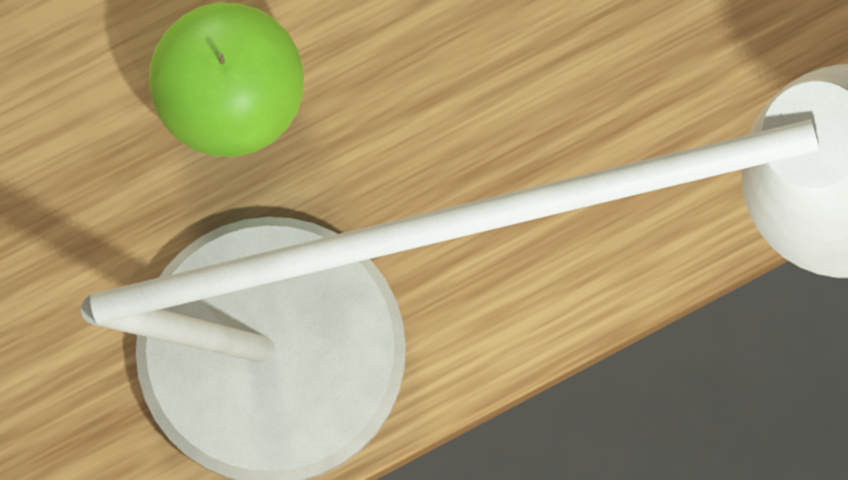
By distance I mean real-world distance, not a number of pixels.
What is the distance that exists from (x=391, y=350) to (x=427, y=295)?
0.122 feet

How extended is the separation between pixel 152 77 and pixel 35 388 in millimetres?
150

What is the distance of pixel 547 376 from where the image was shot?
1.25 m

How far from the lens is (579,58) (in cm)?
127.9

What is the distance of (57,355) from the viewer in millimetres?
1250

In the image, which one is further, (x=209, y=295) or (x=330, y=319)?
(x=330, y=319)

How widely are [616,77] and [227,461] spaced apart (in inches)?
9.93

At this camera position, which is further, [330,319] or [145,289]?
[330,319]

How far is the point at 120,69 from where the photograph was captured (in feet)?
4.19

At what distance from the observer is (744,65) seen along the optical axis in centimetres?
127.9

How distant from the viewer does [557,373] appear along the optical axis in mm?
1252

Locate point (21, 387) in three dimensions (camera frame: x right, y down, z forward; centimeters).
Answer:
(-18.1, 6.6, 124.7)

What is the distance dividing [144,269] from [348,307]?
97 millimetres

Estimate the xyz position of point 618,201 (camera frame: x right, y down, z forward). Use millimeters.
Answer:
(89, -18, 1266)

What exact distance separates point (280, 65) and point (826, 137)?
292mm

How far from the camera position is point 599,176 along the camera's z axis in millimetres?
1030

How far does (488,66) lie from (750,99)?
12.2 cm

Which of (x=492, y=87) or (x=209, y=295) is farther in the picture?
(x=492, y=87)

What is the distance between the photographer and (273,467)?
1223 millimetres

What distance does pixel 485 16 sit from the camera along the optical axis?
1283 mm

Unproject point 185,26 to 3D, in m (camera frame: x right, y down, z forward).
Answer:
(-0.105, -0.094, 1.223)
